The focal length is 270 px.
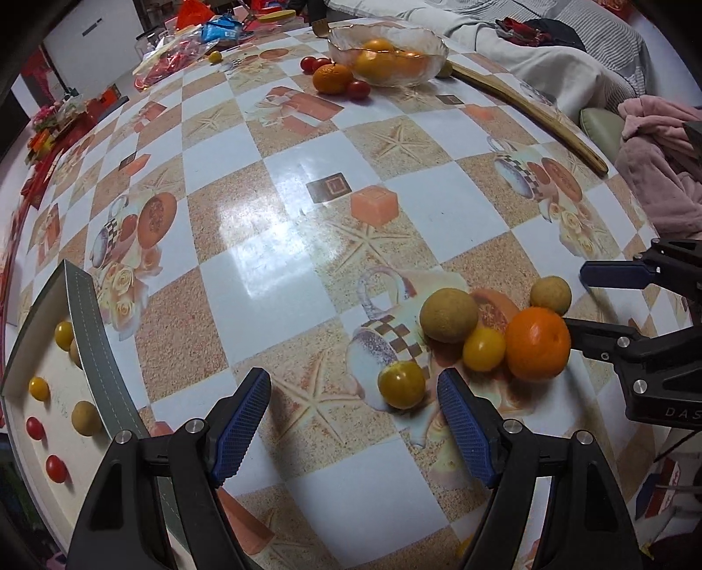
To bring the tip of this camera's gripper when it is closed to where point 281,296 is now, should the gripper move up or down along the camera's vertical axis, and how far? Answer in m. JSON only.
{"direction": "up", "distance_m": 0.037}

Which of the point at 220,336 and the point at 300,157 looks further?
the point at 300,157

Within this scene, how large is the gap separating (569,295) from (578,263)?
5.9 centimetres

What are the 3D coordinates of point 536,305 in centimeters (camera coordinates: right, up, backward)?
(10.4, -0.4, -12.9)

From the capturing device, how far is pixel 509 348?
0.113 meters

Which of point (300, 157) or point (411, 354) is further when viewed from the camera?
point (300, 157)

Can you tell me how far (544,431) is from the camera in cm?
11.6

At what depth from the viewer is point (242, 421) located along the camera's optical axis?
0.084 metres

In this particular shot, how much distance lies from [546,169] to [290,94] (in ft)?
0.826

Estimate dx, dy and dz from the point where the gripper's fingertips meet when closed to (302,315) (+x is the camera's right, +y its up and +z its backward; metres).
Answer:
(-0.026, 0.026, -0.007)

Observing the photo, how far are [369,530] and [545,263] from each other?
0.636 ft

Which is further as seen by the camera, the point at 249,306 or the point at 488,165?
the point at 488,165

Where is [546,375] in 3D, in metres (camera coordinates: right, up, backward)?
(0.093, -0.037, -0.103)

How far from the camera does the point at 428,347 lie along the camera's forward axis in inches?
5.24

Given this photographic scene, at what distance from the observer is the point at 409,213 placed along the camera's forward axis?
6.20 inches

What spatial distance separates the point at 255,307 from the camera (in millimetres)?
139

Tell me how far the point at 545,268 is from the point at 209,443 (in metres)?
0.202

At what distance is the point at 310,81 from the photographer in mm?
214

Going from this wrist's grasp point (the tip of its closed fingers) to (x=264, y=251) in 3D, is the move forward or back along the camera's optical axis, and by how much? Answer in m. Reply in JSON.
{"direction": "forward", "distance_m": 0.019}

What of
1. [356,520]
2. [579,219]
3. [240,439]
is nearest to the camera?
[240,439]

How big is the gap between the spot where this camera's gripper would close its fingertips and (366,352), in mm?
11

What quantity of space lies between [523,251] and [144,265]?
10.20 inches

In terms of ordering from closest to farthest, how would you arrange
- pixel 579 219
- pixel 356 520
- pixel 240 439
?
pixel 240 439 < pixel 356 520 < pixel 579 219

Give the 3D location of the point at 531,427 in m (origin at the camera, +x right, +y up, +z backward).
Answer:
(0.102, -0.073, -0.118)

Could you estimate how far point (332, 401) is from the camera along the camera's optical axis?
0.125 meters

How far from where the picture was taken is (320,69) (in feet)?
0.593

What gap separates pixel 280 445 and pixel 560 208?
0.844ft
